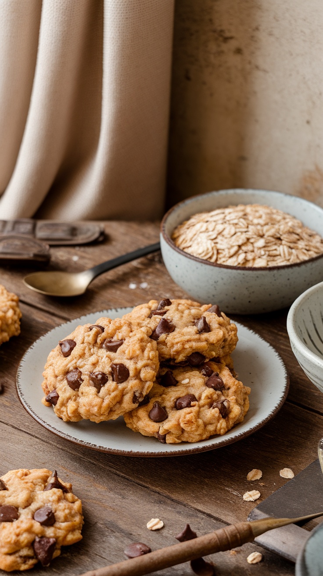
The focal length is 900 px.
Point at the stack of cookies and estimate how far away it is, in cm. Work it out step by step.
Position in the image: (151, 371)
Edge pixels: (44, 371), (249, 389)
Span in the image = sqrt((249 - 44)^2 + (389 - 371)^2) = 206 px
Actual span: about 13.5 cm
Depth = focal length * actual span / span in the image = 900 * 13.5 / 206 = 59.0 cm
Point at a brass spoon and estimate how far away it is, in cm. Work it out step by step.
Position in the image: (79, 278)
Edge pixels: (31, 289), (159, 249)
Span in the image = sqrt((159 - 31)^2 + (289 - 249)^2) = 134 px
Actual span: about 11.7 cm
Depth = focal length * actual span / span in the image = 900 * 11.7 / 134 = 78.6 cm
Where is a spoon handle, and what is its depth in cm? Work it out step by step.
Position in the image: (123, 260)
Edge pixels: (88, 273), (160, 245)
Span in the image = sqrt((160 - 88)^2 + (273 - 245)^2) = 77 px
Actual span: about 7.0 cm
Depth = focal length * actual span / span in the image = 900 * 7.0 / 77 = 81.8 cm
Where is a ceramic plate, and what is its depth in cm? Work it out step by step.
Position in the image: (134, 444)
Edge pixels: (21, 400), (286, 393)
Span in the image = sqrt((286 - 21)^2 + (400 - 393)^2) = 265 px
Actual span: about 17.9 cm
Depth = focal length * actual span / span in the image = 900 * 17.9 / 265 = 60.8 cm
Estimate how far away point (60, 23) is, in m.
0.878
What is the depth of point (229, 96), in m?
0.962
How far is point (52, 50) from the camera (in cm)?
89.2
